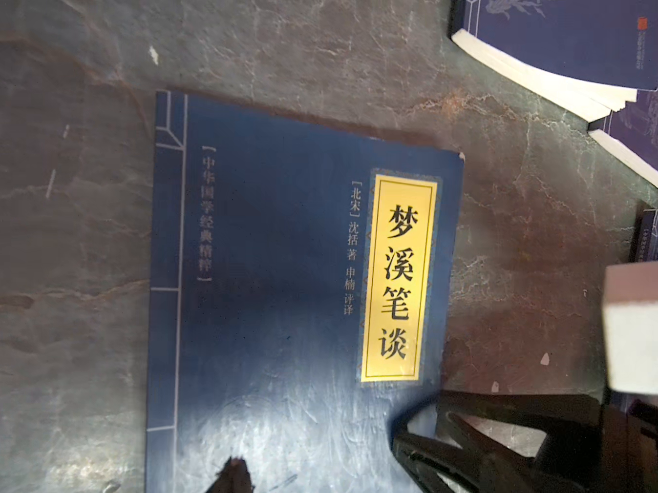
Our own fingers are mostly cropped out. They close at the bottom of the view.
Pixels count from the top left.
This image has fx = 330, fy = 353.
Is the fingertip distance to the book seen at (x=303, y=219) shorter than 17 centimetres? yes
